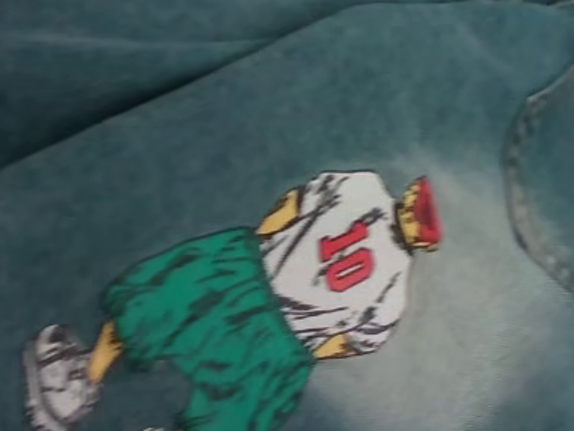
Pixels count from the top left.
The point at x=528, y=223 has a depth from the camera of 37 centimeters.
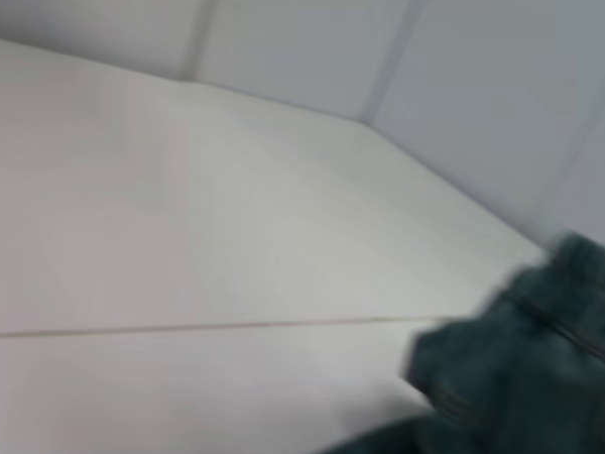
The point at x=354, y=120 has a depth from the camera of 120 centimeters.
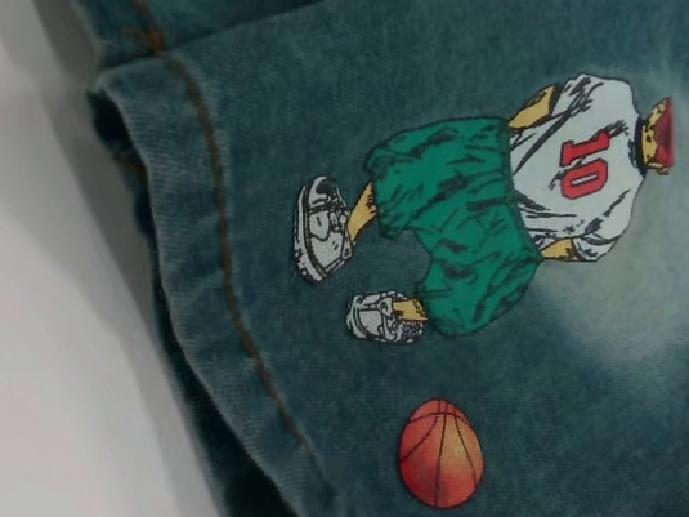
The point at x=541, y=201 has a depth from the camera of 25 centimeters.
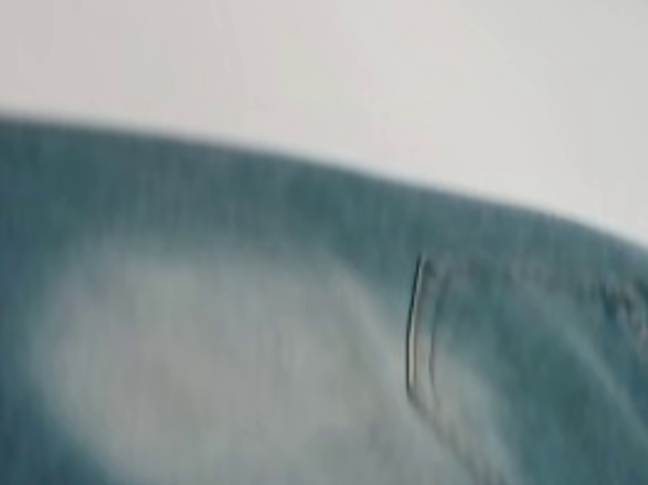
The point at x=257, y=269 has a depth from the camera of 42 centimeters.
